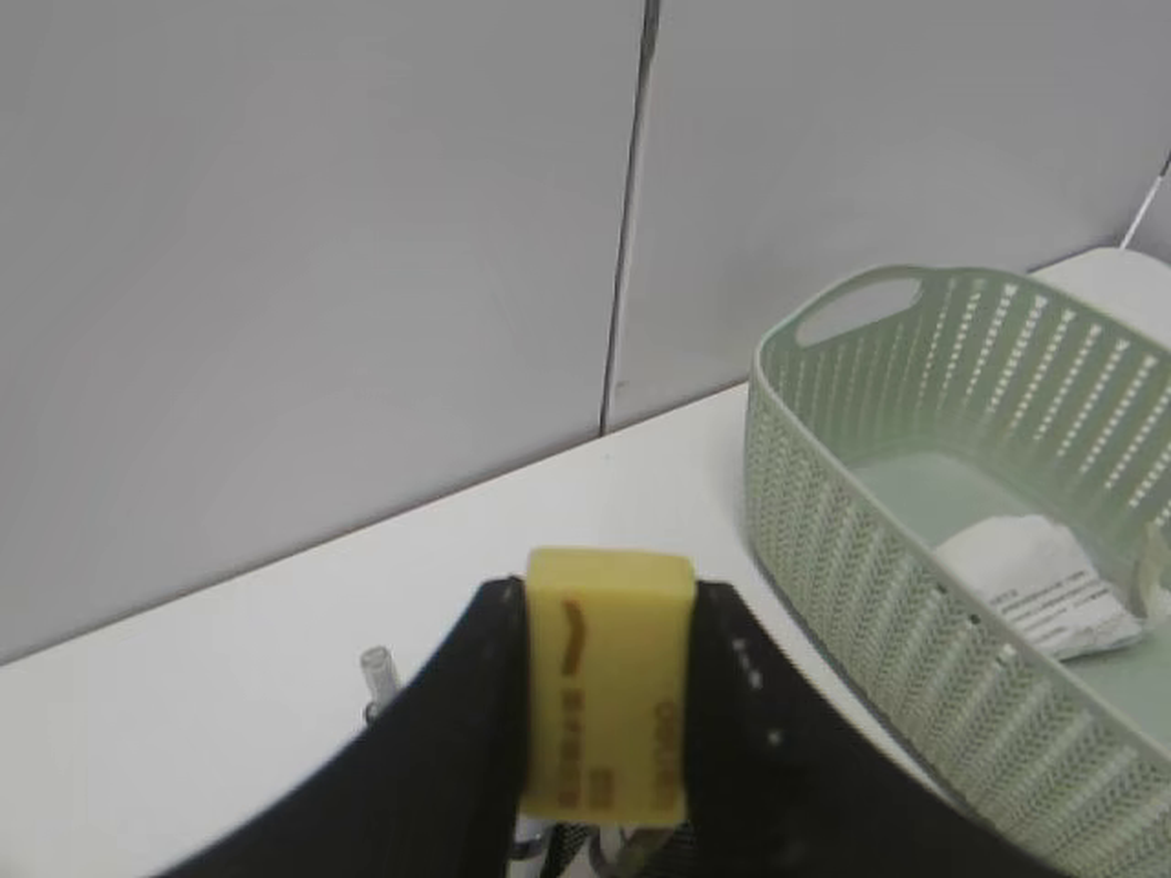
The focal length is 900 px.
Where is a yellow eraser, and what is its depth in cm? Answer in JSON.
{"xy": [608, 611], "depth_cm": 10.6}
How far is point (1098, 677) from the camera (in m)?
0.32
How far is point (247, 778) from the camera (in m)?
0.27
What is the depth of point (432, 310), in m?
0.30
